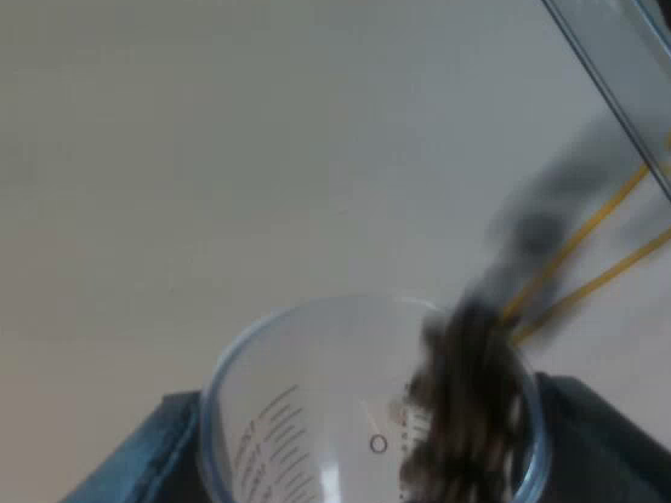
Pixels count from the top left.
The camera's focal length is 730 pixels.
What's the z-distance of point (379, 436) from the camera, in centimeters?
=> 15.1 cm, roughly.
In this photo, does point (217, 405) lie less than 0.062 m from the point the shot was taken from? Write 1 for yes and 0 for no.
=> 0
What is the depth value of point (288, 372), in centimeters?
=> Approximately 13.7 cm.
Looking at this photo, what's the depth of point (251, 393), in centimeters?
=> The camera is 12.9 cm from point (251, 393).
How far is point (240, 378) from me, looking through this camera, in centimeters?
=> Close to 12.5 cm.
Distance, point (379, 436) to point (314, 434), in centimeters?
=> Estimated: 1.4 cm.
